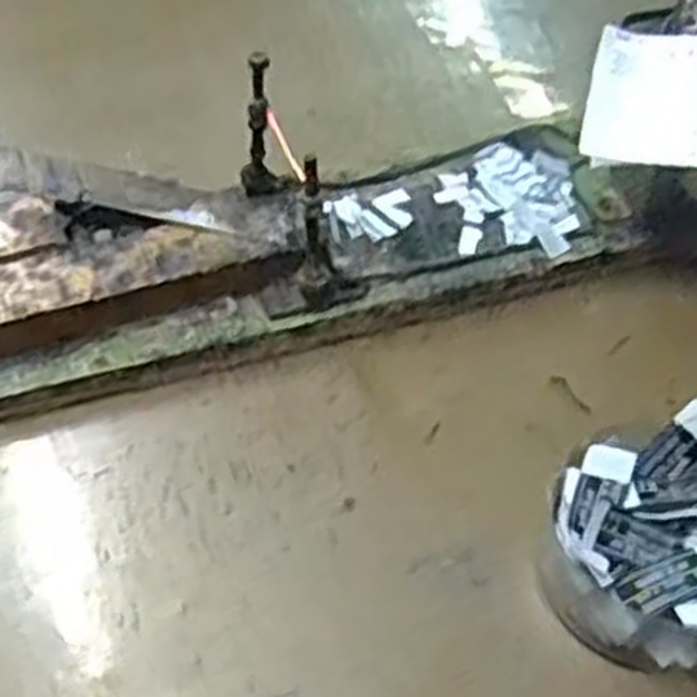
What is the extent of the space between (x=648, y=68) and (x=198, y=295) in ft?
0.775

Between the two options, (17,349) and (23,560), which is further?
(17,349)

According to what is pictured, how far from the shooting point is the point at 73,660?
0.420 meters

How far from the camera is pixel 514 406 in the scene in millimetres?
515

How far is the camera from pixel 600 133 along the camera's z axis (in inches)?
20.24

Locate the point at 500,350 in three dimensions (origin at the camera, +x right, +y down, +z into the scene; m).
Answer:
(0.075, 0.001, 0.534)

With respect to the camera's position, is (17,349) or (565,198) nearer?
(17,349)

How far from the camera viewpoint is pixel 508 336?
540 millimetres

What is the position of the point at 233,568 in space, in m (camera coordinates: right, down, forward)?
(-0.048, 0.092, 0.451)

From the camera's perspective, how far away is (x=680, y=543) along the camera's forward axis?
42.8cm

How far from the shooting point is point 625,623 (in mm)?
407

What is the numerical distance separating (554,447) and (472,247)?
0.117 m

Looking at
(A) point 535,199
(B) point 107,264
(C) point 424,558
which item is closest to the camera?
(C) point 424,558

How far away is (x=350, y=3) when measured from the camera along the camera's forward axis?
0.734 metres

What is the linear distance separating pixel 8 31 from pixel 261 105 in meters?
0.285

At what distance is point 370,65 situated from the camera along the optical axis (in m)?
0.683

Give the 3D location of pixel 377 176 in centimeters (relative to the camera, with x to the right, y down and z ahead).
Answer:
(1.6, -9.4, 59.9)

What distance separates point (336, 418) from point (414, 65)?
0.273 m

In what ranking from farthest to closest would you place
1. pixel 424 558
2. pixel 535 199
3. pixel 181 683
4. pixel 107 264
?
pixel 535 199
pixel 107 264
pixel 424 558
pixel 181 683

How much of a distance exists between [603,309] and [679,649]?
7.42 inches

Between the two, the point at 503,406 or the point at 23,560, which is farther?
the point at 503,406

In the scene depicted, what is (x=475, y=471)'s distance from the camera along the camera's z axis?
49.1 cm

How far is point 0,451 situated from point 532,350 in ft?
0.839
